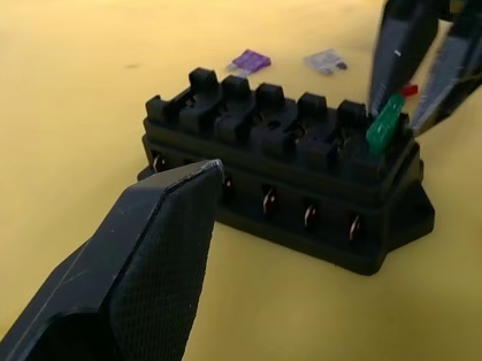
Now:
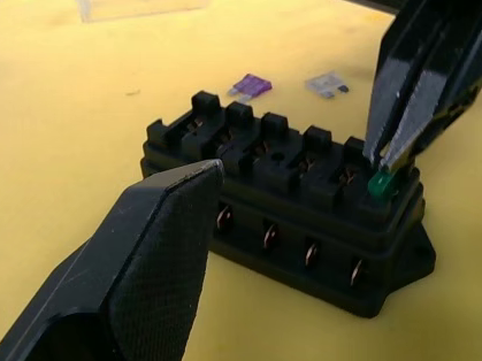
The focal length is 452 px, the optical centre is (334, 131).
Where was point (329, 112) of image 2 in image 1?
[328, 87]
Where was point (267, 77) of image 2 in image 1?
[266, 53]
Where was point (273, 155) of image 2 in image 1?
[269, 123]
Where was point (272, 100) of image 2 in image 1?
[270, 75]
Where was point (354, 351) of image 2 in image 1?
[353, 312]
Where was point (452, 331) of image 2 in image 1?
[448, 294]
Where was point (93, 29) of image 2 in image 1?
[91, 3]
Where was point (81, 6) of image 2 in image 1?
out of view
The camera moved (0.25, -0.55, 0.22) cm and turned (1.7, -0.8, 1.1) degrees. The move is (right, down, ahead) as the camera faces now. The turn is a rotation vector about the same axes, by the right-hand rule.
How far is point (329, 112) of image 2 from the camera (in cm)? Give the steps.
Match in image 1: (328, 87)
Lens distortion: small
With the camera's turn undone = (328, 87) rotated by (-1.7, 0.8, -1.1) degrees = (334, 101)
Parallax in y = 101 − 112 = -11 px
Pixels from centre = 101 − 131 = -30 px
Depth = (focal length × move down − pixels from centre × move ahead) / parallax = (452 × (-0.55) − (-30) × 0.22) / (-11) = (-248.6 − (-6.6)) / (-11) = -242 / (-11) = 22.0 cm
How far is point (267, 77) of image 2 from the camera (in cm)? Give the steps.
Match in image 1: (266, 53)
Lens distortion: small
With the camera's turn undone = (266, 53) rotated by (-1.7, 0.8, -1.1) degrees = (271, 68)
Parallax in y = 68 − 77 = -9 px, too small to triangulate
Depth by eye ≈ 24.8 cm
